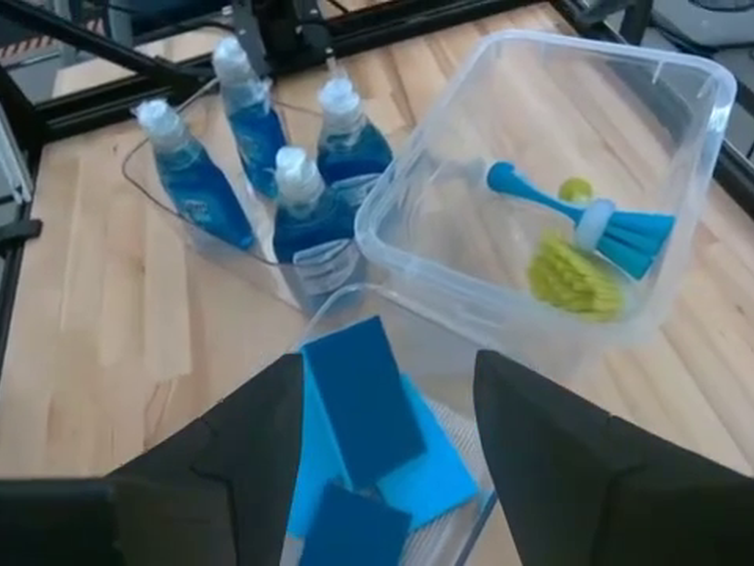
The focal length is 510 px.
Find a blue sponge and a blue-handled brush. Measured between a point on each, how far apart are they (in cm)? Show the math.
Blue sponge: pixel (351, 359), depth ≈ 35.2 cm
Blue-handled brush: pixel (625, 235), depth ≈ 27.9 cm
Offset in the image plane ≈ 16.9 cm
Depth offset = 35.2 − 27.9 = 7.3 cm
Straight-line distance = √(offset in the image plane² + depth offset²) = √(16.9² + 7.3²) = 18.4 cm
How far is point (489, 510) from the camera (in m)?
0.36
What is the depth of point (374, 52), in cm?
69.5
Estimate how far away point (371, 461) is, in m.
0.35
